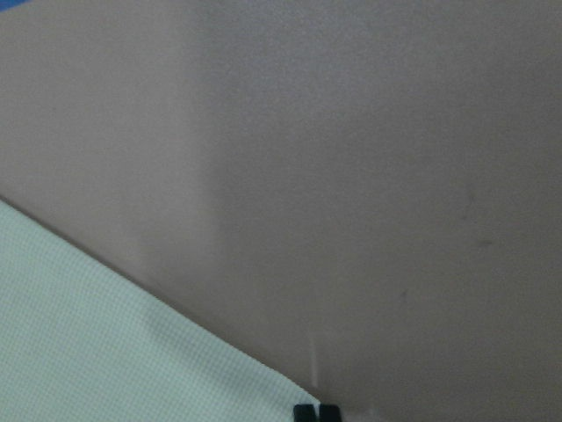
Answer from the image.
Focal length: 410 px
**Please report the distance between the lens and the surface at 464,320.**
0.145m.

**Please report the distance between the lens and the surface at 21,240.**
0.173m.

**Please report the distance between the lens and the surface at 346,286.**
0.152m.

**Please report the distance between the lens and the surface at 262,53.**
0.150m.

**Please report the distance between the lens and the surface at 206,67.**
0.154m.

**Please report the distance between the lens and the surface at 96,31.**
0.161m.

